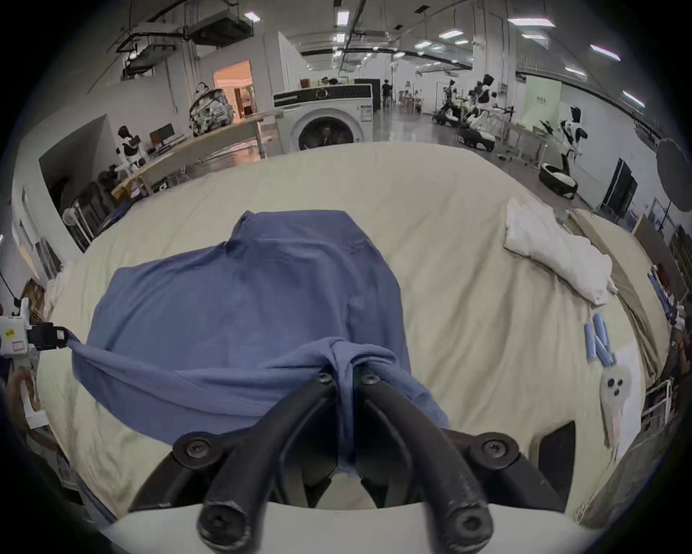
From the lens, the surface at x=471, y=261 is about 10.7 in away.
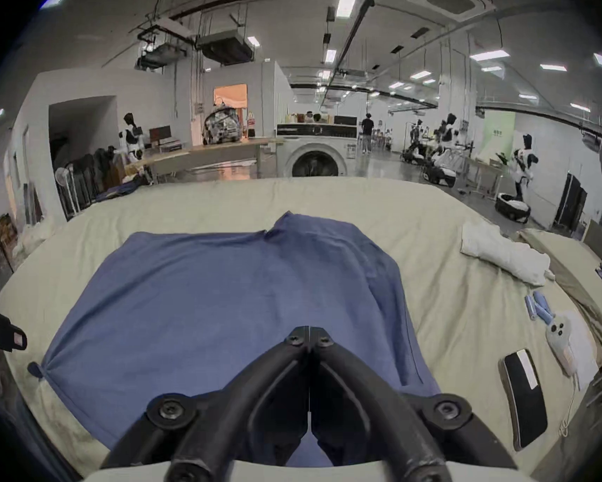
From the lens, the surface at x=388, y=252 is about 15.6 in away.
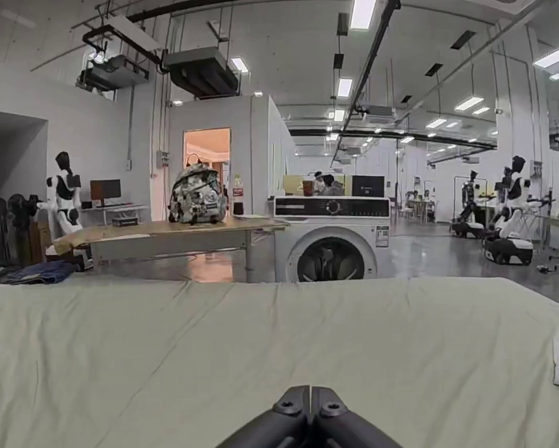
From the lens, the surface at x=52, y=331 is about 21.6 in away.
